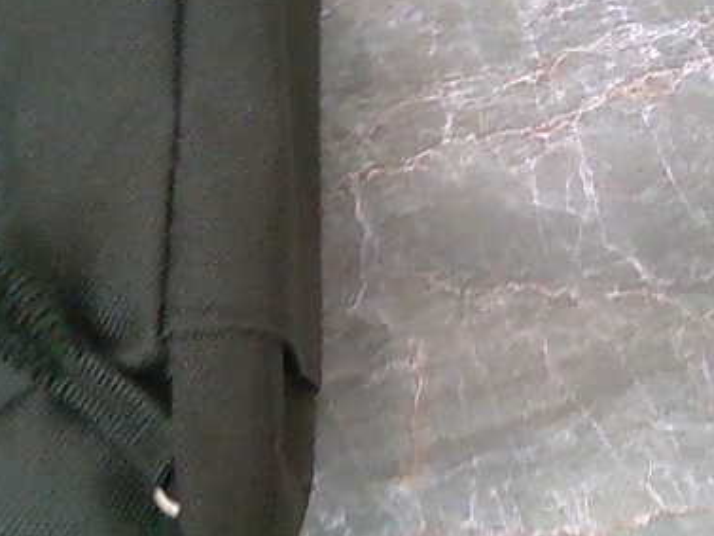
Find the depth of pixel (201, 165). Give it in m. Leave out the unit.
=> 0.139
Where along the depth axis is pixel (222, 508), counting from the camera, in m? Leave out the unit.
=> 0.129
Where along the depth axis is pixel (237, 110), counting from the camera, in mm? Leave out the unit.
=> 142
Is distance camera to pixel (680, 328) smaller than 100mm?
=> No
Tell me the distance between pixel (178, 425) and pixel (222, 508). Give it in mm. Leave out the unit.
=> 17
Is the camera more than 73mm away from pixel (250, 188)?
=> Yes
